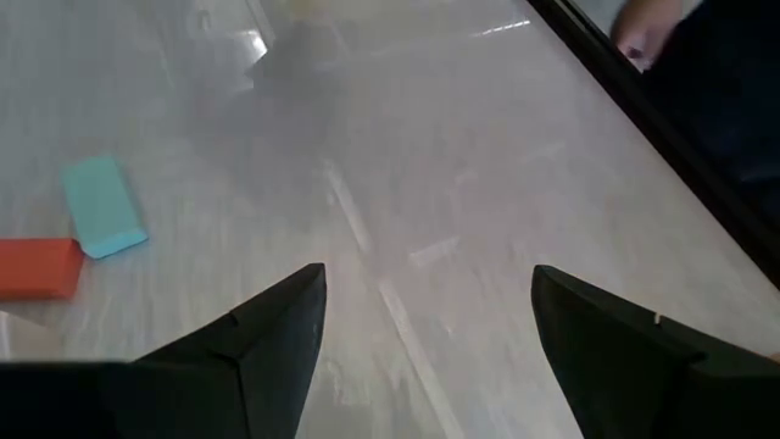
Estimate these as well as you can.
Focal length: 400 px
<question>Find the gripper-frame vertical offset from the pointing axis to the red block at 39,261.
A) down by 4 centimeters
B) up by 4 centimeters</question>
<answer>A</answer>
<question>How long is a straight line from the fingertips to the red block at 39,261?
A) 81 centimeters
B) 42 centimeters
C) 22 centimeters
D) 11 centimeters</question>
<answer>C</answer>
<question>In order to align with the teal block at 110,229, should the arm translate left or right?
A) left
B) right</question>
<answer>A</answer>
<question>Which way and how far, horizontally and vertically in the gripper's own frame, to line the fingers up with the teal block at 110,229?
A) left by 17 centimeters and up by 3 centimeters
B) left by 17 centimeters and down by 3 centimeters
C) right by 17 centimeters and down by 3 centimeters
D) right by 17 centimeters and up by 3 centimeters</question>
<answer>B</answer>
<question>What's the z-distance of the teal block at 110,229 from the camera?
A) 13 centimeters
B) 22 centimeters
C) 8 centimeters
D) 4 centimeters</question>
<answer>B</answer>
